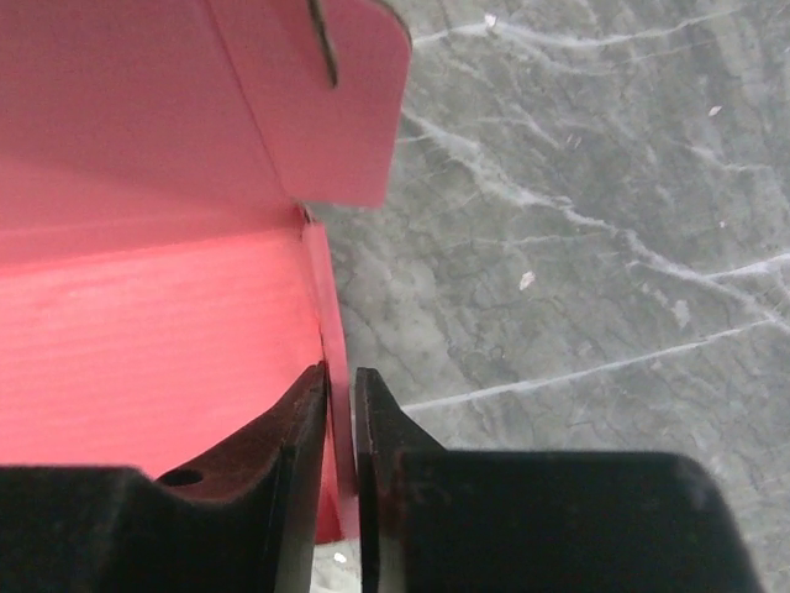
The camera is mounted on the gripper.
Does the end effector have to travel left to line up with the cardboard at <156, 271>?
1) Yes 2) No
1) Yes
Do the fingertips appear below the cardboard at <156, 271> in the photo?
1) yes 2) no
1) yes
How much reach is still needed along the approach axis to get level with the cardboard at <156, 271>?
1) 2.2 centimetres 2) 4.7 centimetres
1) 2.2 centimetres
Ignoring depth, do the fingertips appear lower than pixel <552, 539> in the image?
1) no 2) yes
1) no
